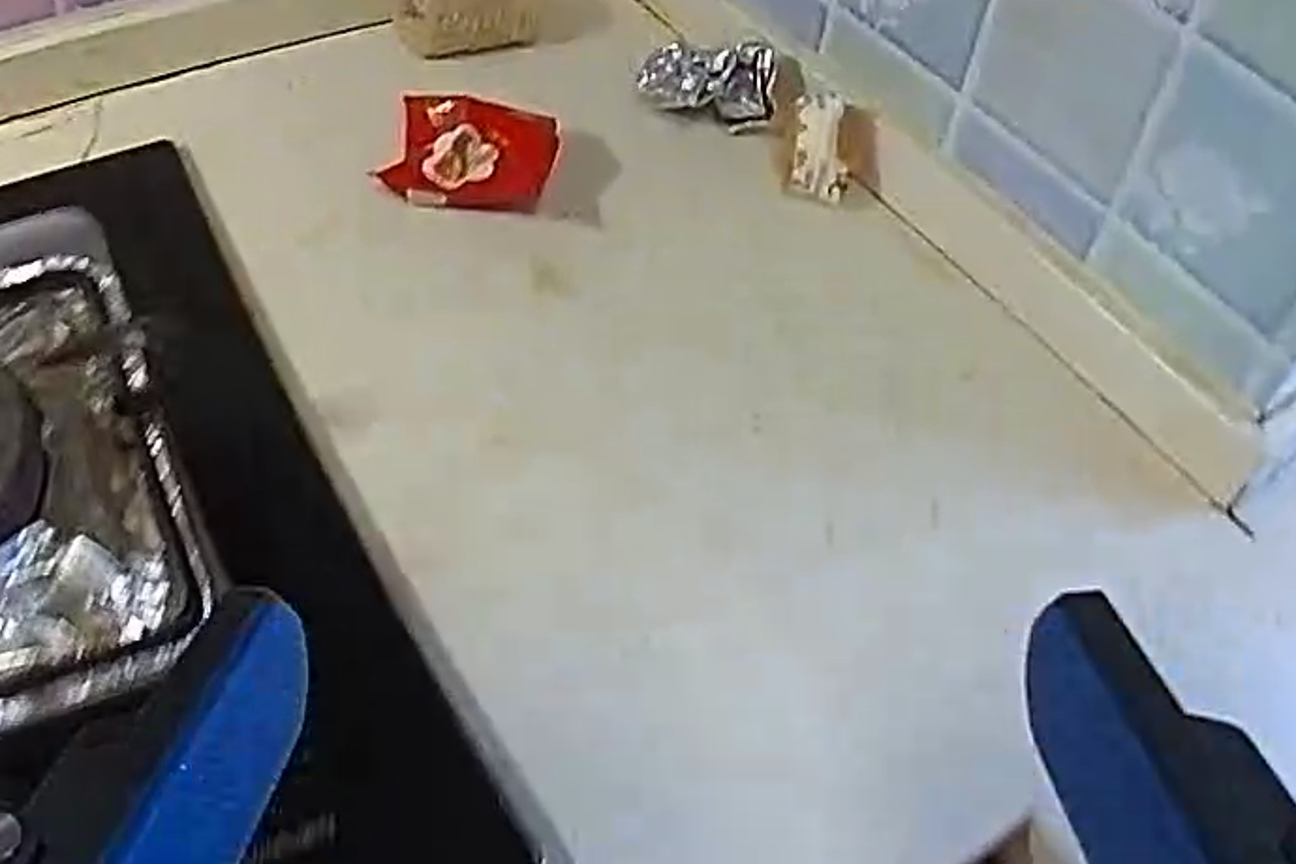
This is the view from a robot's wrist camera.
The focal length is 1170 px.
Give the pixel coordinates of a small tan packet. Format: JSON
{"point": [821, 145]}

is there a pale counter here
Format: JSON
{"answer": true}

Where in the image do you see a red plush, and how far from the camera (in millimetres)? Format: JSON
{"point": null, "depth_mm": null}

